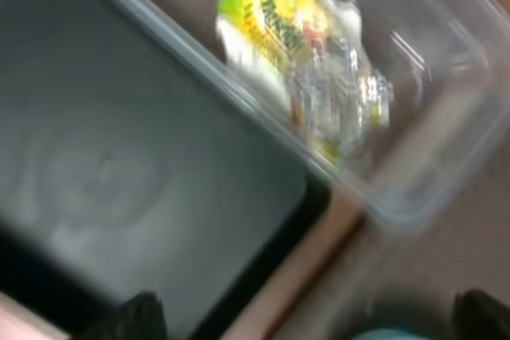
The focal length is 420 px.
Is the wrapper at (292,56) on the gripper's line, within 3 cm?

yep

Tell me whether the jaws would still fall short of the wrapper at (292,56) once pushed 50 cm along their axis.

nope

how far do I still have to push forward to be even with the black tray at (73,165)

18.3 cm

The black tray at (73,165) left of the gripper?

yep

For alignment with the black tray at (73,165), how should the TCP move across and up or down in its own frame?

left 15.9 cm; down 5.2 cm

